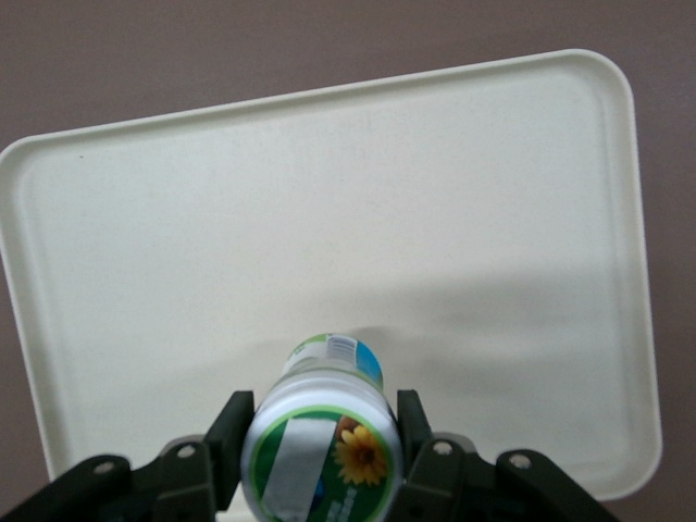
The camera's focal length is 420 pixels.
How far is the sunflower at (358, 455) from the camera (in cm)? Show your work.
Physical size: about 1.8 cm
Edge pixels: (352, 431), (366, 483)
Apparent size = sqrt((366 - 352)^2 + (483 - 431)^2) = 54 px
Depth = focal length * physical size / apparent size = 420 * 1.8 / 54 = 14.0 cm
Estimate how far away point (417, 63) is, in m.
0.253
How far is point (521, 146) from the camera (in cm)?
25.3
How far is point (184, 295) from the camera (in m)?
0.271
